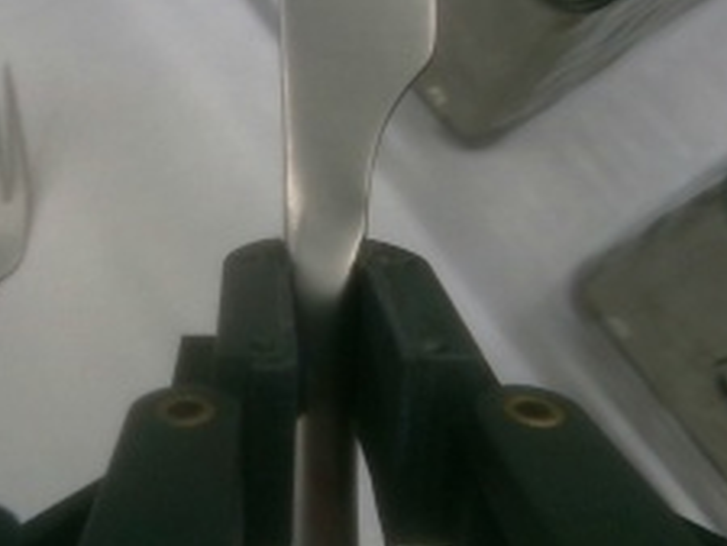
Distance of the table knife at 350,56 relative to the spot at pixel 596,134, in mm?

Best guess: 159 millimetres.

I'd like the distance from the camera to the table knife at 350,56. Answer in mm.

That's 84 millimetres.

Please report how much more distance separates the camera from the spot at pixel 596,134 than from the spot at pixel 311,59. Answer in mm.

That's about 141 millimetres.

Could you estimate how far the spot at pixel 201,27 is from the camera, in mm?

Estimated at 217 millimetres.

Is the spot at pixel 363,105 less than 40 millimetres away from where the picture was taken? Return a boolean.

False

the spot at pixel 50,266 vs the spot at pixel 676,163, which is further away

My answer is the spot at pixel 676,163.

